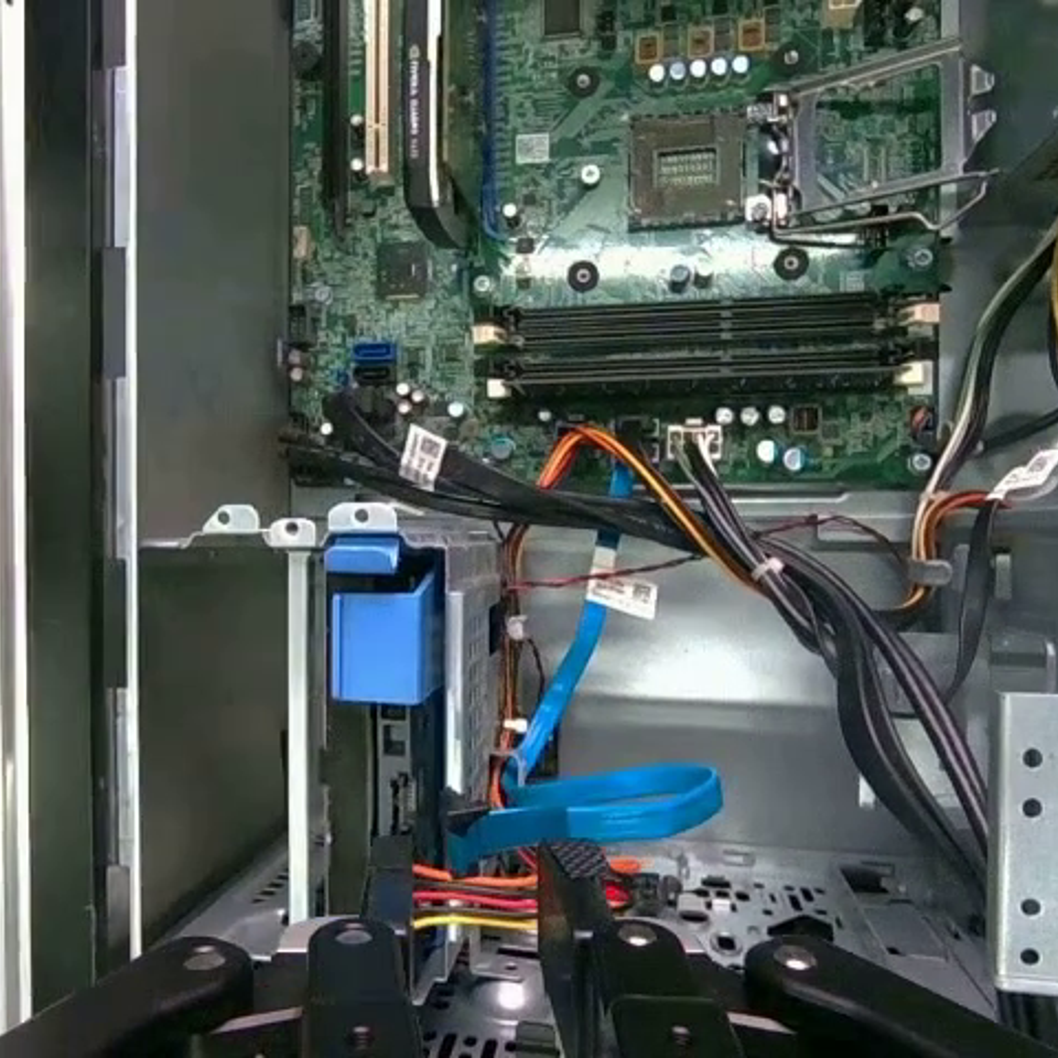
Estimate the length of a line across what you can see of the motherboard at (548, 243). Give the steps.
True span ≈ 24.5 cm
Edges: (292, 243), (944, 243)
Apparent span = 944 − 292 = 652 px
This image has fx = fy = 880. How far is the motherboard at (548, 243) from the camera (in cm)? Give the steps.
Depth = focal length × true span / apparent span = 880 × 24.5 / 652 = 33.1 cm
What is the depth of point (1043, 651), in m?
0.229
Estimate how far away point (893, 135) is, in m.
0.309
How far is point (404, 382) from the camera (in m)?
0.352
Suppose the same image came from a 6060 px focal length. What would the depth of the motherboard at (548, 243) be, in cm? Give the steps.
Depth = focal length × true span / apparent span = 6060 × 24.5 / 652 = 227.7 cm
